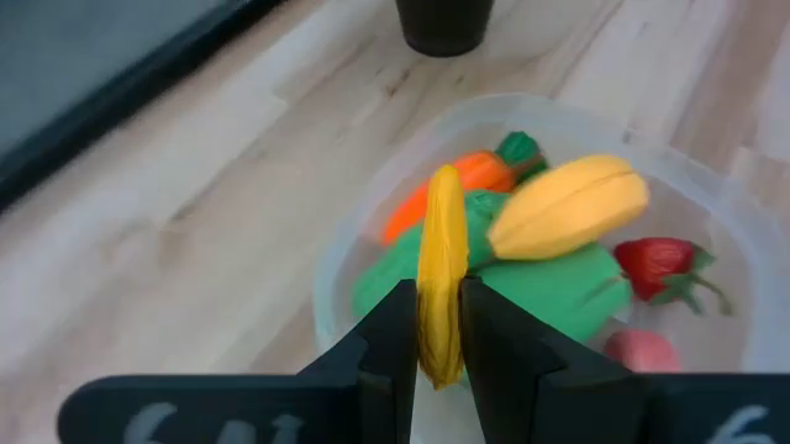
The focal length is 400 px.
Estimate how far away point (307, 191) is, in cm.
24.6
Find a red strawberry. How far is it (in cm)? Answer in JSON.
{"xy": [658, 262], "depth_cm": 17.4}
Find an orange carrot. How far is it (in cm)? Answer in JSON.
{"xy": [489, 170], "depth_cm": 19.0}
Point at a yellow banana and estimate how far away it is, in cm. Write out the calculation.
Location: (570, 206)
Edge pixels: (547, 170), (582, 245)
Span in the image = √((582 − 547)² + (245 − 170)²) = 83 px
True span ≈ 3.1 cm
Distance = focal length × true span / span in the image = 400 × 3.1 / 83 = 14.9 cm
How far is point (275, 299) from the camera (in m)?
0.213
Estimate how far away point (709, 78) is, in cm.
27.3
